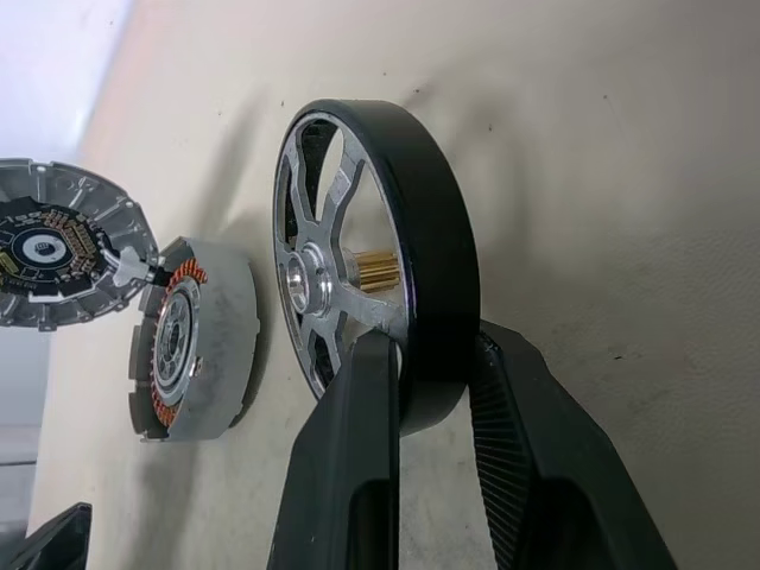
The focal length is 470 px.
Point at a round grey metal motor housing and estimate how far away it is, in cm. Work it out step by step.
Position in the image: (194, 341)
Endpoints: (174, 439), (213, 245)
Apparent span = √((213 − 174)² + (439 − 245)²) = 198 px
True span ≈ 8.2 cm
Depth = focal length × true span ÷ apparent span = 470 × 8.2 ÷ 198 = 19.5 cm
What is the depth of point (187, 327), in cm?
20.2
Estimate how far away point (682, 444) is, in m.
0.083
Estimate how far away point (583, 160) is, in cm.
10.3
